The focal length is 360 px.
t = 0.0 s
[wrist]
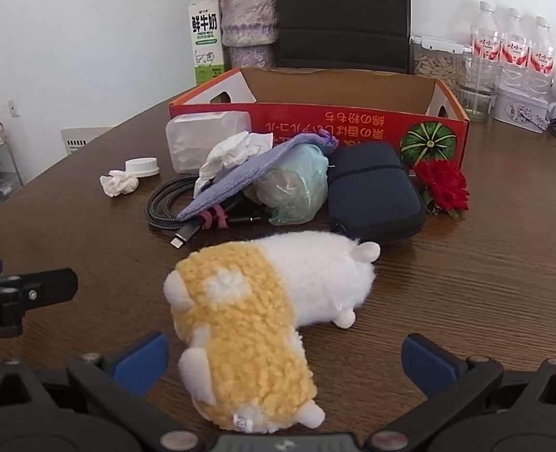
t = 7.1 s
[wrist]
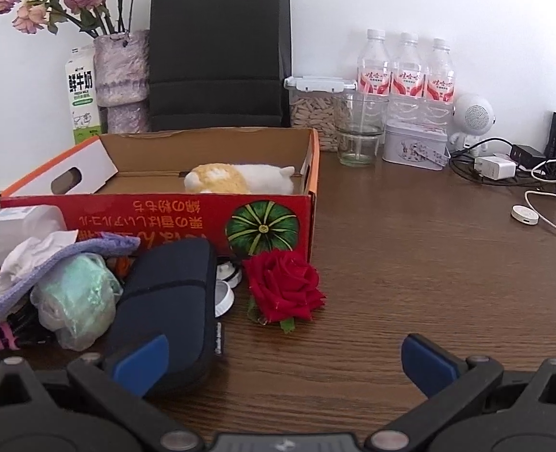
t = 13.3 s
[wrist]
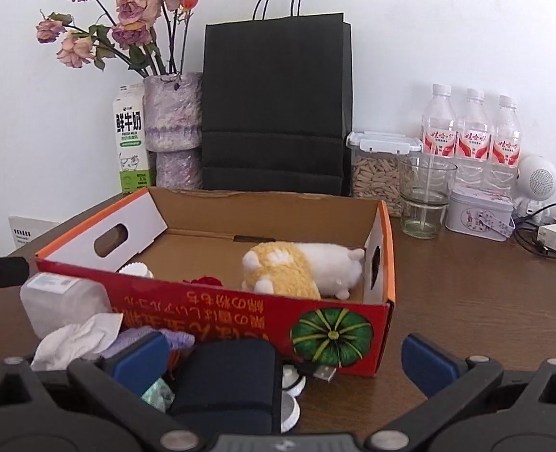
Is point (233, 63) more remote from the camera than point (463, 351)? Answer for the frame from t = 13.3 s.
yes
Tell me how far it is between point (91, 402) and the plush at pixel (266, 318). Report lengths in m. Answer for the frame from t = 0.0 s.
about 0.10 metres
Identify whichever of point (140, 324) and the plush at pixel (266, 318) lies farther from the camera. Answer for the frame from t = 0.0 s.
point (140, 324)
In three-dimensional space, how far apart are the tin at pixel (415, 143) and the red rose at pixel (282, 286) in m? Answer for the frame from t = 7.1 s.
about 0.42 metres
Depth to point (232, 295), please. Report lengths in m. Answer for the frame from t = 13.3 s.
about 0.25 metres
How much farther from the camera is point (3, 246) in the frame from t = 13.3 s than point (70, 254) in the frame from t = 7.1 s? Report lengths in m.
1.00 metres
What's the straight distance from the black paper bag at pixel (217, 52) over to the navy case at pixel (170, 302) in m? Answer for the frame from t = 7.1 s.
about 0.50 metres
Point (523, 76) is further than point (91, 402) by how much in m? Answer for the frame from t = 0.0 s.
about 0.49 metres
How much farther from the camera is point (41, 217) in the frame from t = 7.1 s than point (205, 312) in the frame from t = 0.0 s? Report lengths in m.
0.11 metres
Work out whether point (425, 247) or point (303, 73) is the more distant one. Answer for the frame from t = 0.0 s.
point (303, 73)
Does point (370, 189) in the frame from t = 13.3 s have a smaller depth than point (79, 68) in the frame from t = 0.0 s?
yes
